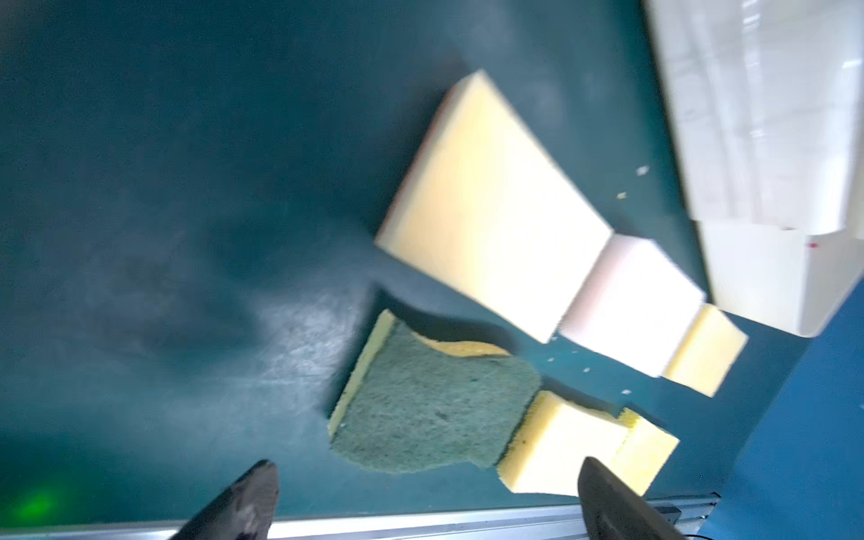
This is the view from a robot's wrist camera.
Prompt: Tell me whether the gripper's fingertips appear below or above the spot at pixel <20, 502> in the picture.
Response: In the picture, the gripper's fingertips are above the spot at pixel <20, 502>.

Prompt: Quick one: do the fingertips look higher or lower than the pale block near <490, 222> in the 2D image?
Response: The fingertips are lower in the 2D image.

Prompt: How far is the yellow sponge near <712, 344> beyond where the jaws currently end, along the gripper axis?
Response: Roughly 16.4 cm ahead of the tips.

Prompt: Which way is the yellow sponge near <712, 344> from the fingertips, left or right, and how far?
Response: Roughly 26.3 cm right for the yellow sponge near <712, 344>.

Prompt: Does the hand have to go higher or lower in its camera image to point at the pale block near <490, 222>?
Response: That's a move up.

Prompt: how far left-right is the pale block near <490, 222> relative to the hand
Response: 2.8 cm right or so.

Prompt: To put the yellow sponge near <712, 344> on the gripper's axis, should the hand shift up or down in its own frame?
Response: In the gripper's own frame, the vertical direction toward the yellow sponge near <712, 344> is down.

